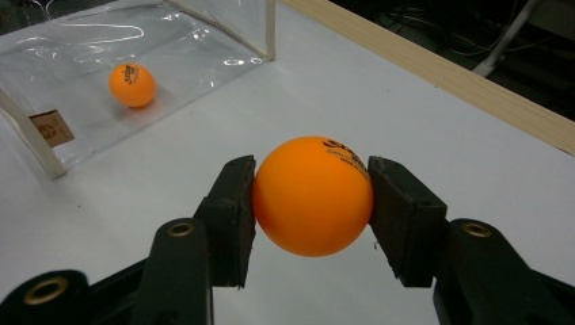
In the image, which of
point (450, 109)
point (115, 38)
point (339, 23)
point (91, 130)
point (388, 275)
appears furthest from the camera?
point (339, 23)

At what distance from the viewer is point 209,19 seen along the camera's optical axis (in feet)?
1.265

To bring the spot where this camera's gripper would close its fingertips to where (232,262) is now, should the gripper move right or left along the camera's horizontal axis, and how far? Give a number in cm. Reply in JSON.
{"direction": "left", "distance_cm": 2.2}

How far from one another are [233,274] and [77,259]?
0.628 feet

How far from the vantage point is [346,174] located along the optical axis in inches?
3.10

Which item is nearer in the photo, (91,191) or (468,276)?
(468,276)

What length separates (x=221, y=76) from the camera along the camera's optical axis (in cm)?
32.8

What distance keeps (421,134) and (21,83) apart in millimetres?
411

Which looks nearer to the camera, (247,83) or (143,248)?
(143,248)

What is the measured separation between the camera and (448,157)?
279mm

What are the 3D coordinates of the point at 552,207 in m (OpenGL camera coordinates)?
(0.230, -0.040, -0.253)

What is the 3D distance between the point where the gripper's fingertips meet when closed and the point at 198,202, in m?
0.149

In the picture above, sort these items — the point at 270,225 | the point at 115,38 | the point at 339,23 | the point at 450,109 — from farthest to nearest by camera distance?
the point at 339,23 → the point at 115,38 → the point at 450,109 → the point at 270,225

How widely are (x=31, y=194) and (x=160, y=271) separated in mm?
251

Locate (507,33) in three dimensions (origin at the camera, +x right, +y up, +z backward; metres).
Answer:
(0.970, 0.567, -1.285)

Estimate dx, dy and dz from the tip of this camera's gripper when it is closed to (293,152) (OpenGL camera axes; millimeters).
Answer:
(-7, 9, 29)

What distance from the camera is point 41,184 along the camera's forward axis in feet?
0.773

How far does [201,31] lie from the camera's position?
37.2 cm

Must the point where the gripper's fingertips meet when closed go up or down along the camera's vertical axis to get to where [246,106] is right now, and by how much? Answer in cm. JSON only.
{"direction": "up", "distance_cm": 6.4}

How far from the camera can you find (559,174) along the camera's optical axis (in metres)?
0.275

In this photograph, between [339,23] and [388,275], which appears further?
[339,23]

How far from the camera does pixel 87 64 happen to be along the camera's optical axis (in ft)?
1.063

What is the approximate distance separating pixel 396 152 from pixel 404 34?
1.546 m

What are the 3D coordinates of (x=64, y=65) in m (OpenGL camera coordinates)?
(-0.244, 0.106, -0.321)

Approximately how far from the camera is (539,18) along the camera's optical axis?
120.3cm

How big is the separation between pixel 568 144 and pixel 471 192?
6.68 inches

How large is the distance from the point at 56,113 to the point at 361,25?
407mm
